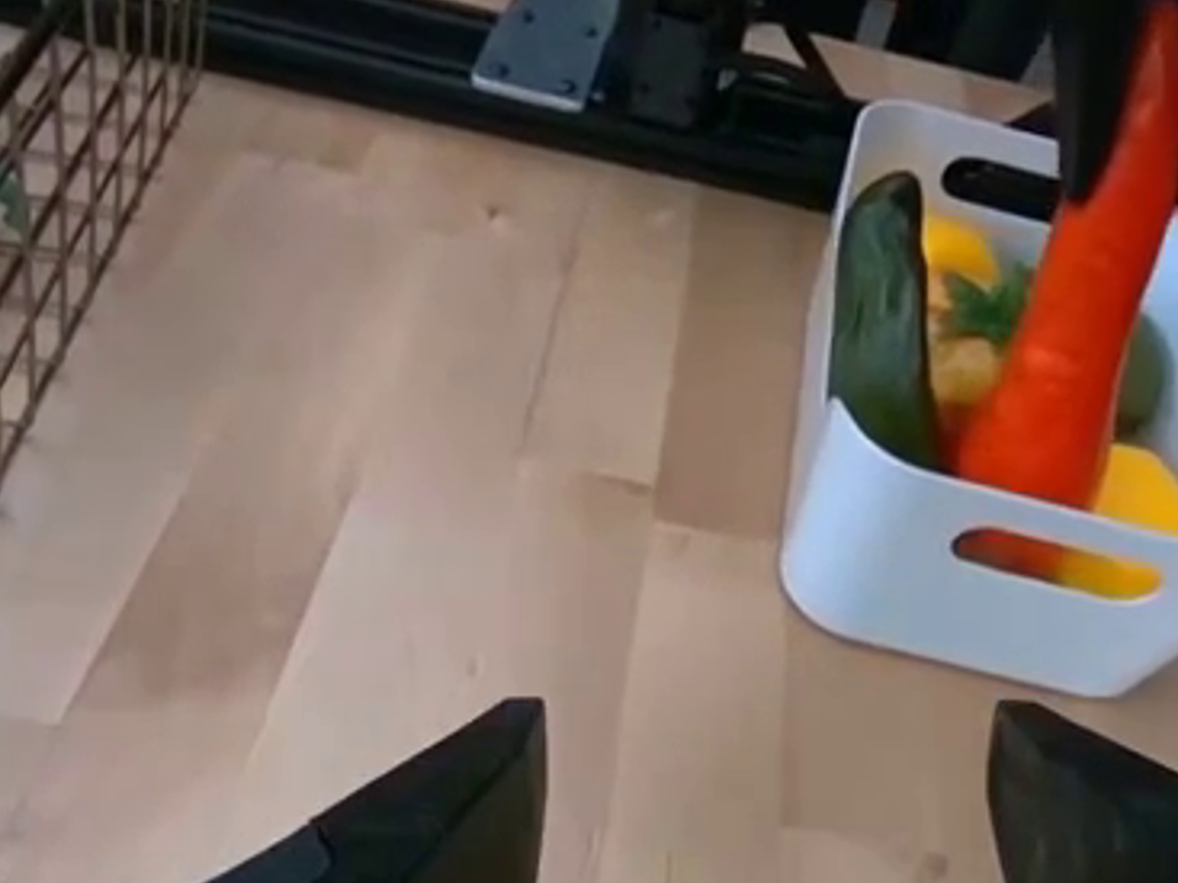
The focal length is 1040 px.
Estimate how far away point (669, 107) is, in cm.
45.4
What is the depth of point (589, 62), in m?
0.469
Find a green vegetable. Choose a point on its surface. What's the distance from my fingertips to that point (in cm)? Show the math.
Where the fingertips would meet: pixel (757, 749), depth ~ 11.0 cm
Green vegetable: pixel (877, 335), depth ~ 29.6 cm
Ahead = object depth - fingertip depth = 29.6 - 11.0 = 18.6 cm
Right of the fingertips ~ 5.2 cm
Down from the fingertips ~ -8.5 cm
Distance = sqrt(ahead**2 + right**2 + down**2) = sqrt(18.6**2 + 5.2**2 + (-8.5)**2) = 21.1 cm
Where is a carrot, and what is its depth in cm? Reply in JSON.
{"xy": [1041, 428], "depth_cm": 27.1}
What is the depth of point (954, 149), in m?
0.388
